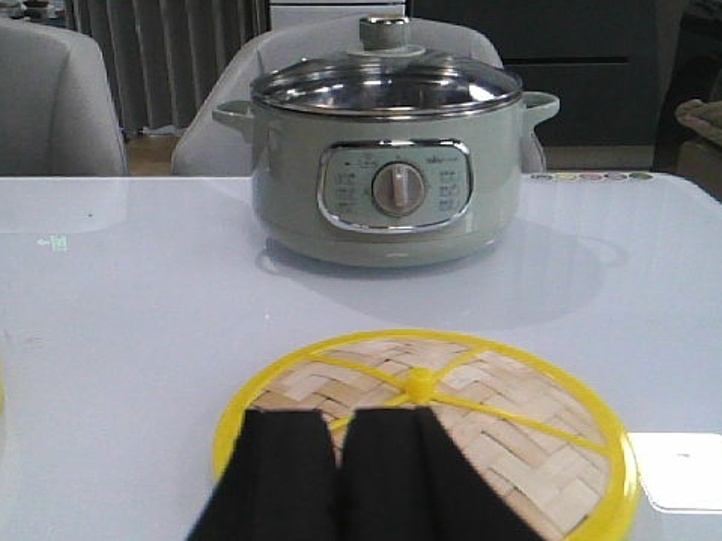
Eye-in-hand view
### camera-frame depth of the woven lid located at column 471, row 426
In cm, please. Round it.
Approx. 38 centimetres

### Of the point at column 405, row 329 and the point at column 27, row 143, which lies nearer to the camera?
The point at column 405, row 329

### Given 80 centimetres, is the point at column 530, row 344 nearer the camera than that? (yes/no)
Yes

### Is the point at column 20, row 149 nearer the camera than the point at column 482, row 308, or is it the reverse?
The point at column 482, row 308

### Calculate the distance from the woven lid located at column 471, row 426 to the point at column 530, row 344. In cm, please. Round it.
Approx. 16 centimetres

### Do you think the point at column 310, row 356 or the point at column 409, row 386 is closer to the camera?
The point at column 409, row 386

